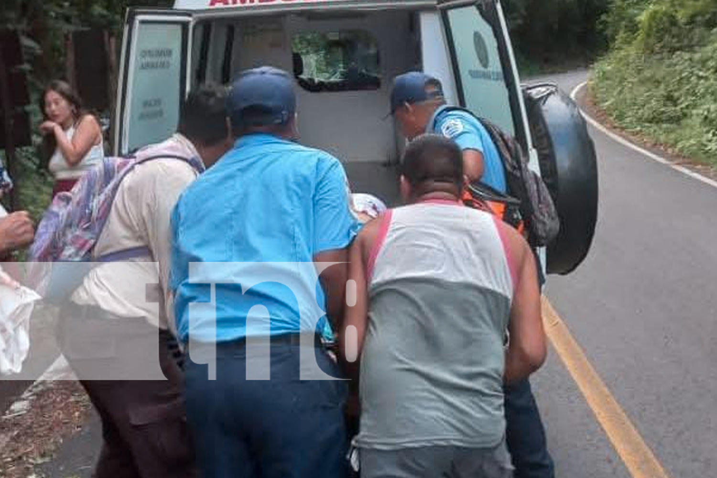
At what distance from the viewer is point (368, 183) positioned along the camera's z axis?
327 inches

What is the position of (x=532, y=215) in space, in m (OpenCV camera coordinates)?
(0.75, -0.10, 4.74)

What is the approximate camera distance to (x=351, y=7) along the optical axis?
6.31 metres

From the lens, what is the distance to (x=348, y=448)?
11.3ft

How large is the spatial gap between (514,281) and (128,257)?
1.50 m

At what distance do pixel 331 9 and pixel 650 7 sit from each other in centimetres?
2528

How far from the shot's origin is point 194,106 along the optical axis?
411 centimetres

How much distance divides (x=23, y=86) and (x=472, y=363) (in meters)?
6.47

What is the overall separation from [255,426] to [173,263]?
2.09 feet

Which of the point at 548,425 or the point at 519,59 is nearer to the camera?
the point at 548,425

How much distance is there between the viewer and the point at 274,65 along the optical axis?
8.59 metres

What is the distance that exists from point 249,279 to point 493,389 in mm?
806

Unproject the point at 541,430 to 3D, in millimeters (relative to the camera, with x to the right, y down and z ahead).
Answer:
(739, 776, 4453)

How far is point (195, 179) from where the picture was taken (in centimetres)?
382

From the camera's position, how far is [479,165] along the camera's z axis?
456cm

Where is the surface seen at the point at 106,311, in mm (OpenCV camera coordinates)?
(-931, 268, 4078)

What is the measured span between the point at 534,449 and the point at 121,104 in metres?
2.97

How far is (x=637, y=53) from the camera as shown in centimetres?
2970

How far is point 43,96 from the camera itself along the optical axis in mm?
9250

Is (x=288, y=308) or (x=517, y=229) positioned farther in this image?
(x=517, y=229)

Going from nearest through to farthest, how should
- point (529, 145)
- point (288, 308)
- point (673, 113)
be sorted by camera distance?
point (288, 308) → point (529, 145) → point (673, 113)

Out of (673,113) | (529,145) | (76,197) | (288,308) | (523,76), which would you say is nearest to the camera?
(288,308)
